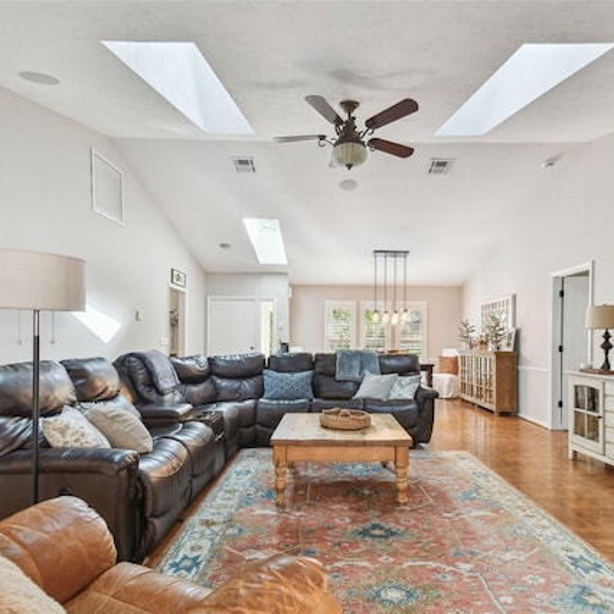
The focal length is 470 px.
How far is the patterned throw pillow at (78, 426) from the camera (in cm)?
255.7
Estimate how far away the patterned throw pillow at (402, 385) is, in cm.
503.5
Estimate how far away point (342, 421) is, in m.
3.518
